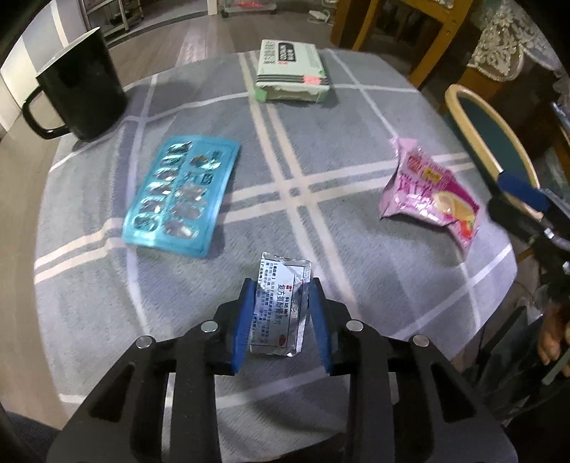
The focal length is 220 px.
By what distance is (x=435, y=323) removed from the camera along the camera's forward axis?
0.412 feet

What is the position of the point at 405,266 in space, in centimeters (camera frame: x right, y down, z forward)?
(9.0, 2.4, 14.0)

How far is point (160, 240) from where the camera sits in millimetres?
124

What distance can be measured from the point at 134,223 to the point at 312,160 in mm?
141

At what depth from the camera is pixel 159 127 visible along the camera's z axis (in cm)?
16.5

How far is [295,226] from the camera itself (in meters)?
0.145

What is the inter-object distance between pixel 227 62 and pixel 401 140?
0.749 feet

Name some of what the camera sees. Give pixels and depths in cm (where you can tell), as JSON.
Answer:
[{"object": "silver foil sachet", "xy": [281, 306], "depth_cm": 11.6}, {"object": "black mug", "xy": [83, 89]}, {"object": "cloth-covered table", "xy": [320, 150], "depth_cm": 16.9}, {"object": "pale green box", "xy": [292, 71], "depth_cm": 18.1}, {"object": "blue blister pack", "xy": [182, 193], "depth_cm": 13.7}]

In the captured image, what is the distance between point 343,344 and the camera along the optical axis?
0.227 feet

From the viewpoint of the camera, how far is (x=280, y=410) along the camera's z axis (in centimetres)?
10.1

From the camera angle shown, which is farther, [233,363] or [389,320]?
[389,320]

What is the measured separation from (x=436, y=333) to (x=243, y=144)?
214 millimetres

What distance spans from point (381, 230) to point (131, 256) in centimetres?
17.8

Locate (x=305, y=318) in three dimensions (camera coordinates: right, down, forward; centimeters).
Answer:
(1.3, 4.9, 11.9)

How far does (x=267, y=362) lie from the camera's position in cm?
11.2

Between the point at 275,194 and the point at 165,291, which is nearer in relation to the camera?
the point at 165,291

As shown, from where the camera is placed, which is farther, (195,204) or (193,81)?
(193,81)

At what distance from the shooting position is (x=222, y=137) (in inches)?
6.52
